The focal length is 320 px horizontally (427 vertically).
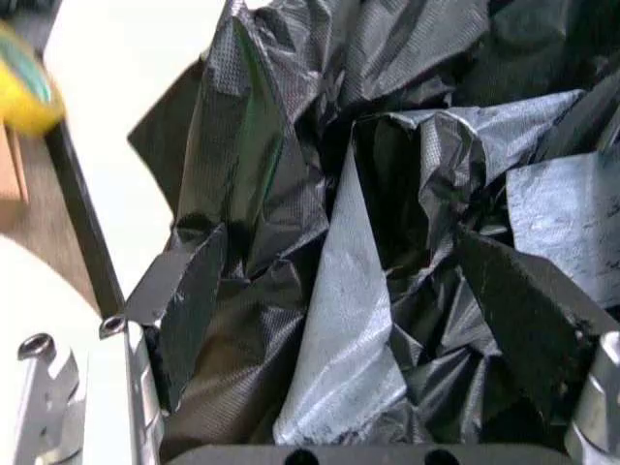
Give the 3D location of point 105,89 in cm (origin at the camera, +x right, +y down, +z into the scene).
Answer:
(-33.1, -18.0, 51.6)

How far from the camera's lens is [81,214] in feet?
1.738

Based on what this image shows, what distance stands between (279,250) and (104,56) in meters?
0.555

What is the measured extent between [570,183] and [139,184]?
0.484 m

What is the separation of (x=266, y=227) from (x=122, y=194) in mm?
440

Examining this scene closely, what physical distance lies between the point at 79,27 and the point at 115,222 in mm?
294

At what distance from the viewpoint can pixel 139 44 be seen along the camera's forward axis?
474mm

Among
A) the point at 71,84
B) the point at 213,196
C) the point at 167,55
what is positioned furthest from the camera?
the point at 71,84

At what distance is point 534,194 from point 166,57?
17.82 inches

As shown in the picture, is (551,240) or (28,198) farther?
(28,198)

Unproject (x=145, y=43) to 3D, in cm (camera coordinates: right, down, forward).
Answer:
(-23.8, -21.4, 46.5)

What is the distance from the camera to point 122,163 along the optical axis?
0.483 meters

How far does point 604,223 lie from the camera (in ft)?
0.495

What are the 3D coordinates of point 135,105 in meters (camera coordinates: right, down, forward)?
(-0.257, -0.147, 0.472)

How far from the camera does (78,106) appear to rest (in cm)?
55.4

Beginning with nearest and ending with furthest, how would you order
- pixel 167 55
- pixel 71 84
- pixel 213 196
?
pixel 213 196
pixel 167 55
pixel 71 84

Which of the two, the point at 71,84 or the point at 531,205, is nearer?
the point at 531,205

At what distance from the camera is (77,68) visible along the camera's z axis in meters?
0.560

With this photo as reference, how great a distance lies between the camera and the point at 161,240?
42.7cm

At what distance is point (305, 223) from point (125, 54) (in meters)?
0.501

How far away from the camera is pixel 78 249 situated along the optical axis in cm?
51.0

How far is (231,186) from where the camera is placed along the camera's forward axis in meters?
0.126

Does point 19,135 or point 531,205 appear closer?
point 531,205
